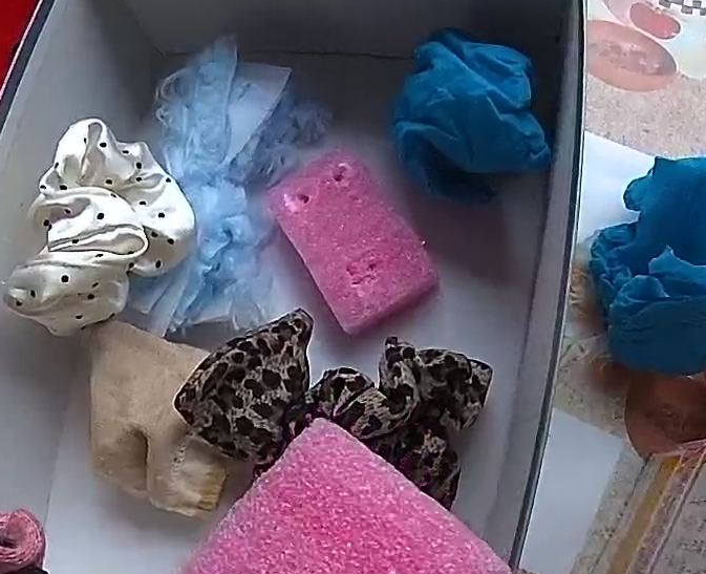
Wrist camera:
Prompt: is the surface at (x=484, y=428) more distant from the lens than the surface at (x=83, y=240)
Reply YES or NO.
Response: YES.

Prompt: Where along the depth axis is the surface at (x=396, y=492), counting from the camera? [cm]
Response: Approx. 10.9cm.

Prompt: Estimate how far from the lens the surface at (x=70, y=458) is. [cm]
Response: Approx. 27.3cm.

